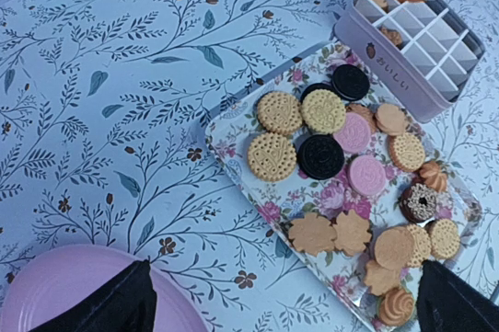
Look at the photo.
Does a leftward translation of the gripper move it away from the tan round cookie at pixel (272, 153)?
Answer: no
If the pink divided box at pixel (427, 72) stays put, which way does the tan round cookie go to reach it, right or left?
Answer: right
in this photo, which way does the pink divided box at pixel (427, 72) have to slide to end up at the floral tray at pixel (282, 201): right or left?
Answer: left
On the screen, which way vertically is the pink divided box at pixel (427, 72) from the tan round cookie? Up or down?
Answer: up
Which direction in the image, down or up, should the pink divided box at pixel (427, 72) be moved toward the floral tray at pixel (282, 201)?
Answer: down
